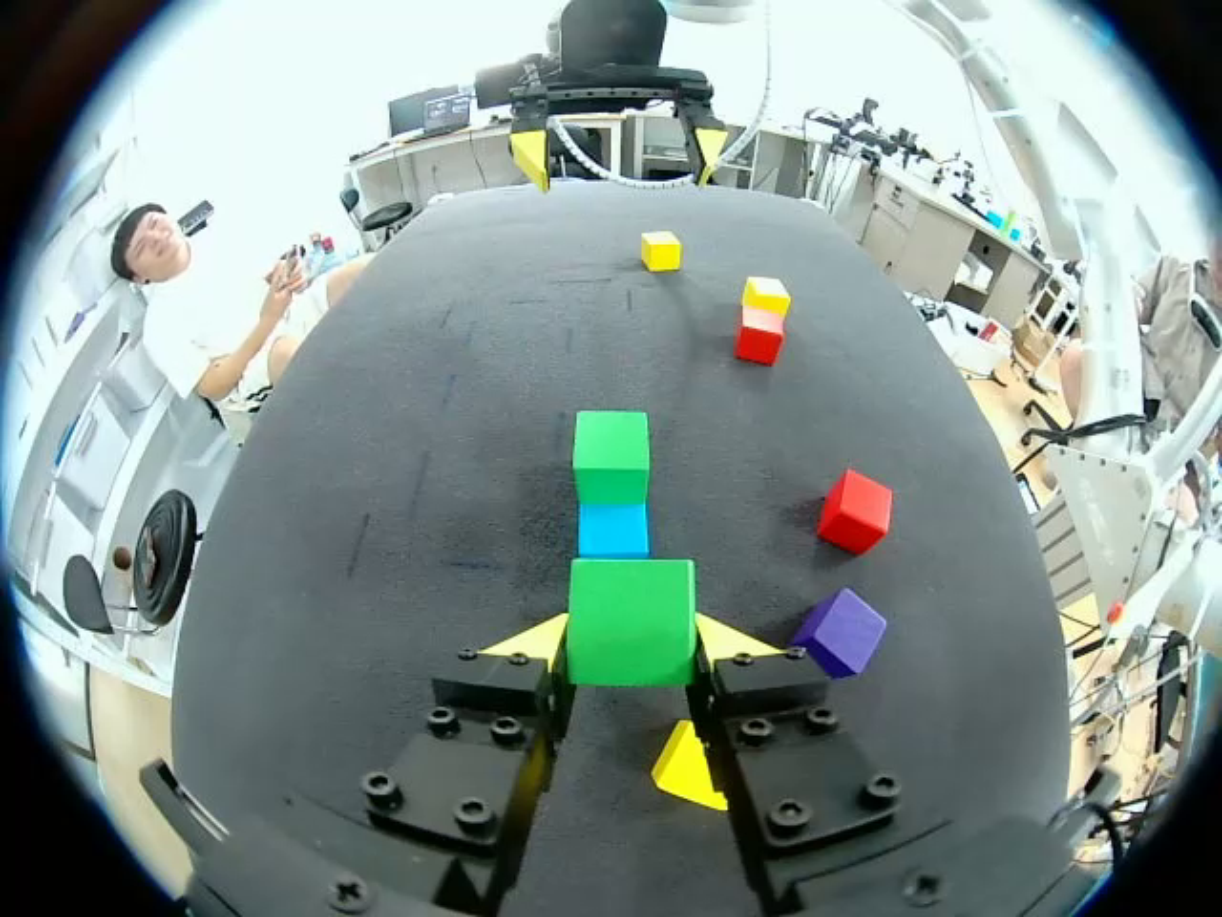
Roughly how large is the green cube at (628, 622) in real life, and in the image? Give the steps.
Real size ≈ 3.0 cm
Opposite edges: (569, 622), (694, 622)
Size in pixels = 694 - 569 = 125 px
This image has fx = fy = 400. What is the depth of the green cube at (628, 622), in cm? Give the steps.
Depth = focal length * real size / size in pixels = 400 * 3.0 / 125 = 9.6 cm
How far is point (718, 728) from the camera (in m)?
0.066
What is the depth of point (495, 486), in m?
0.220
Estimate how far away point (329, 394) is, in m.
0.263
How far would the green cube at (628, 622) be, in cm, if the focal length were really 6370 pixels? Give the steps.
Depth = focal length * real size / size in pixels = 6370 * 3.0 / 125 = 152.9 cm
